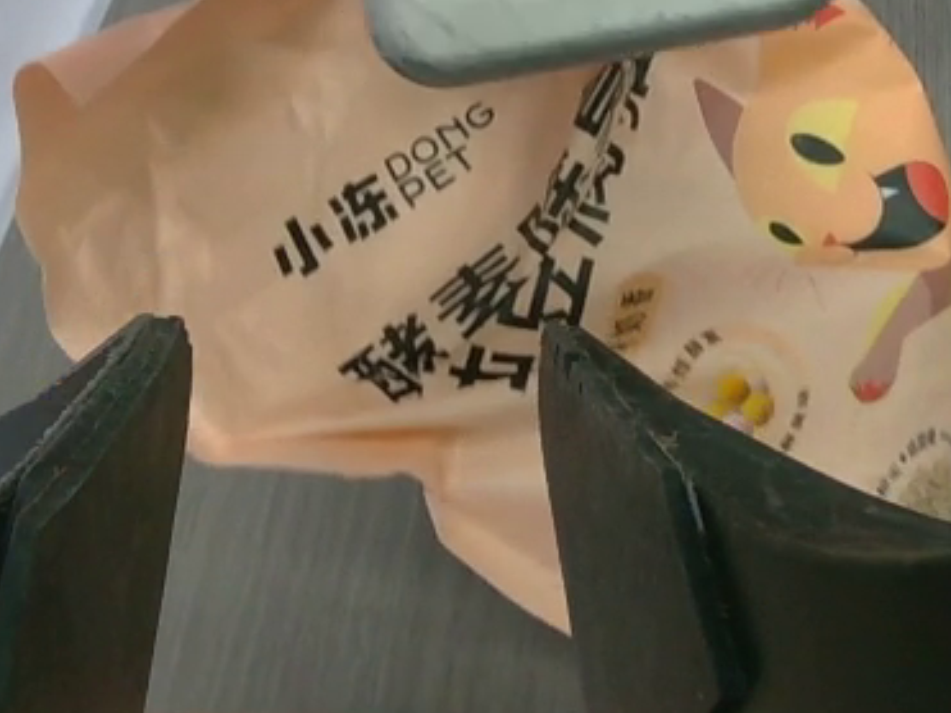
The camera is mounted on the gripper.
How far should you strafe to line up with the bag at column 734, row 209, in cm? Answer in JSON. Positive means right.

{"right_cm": 9.0}

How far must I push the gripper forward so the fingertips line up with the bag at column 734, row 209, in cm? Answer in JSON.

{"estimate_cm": 8.0}

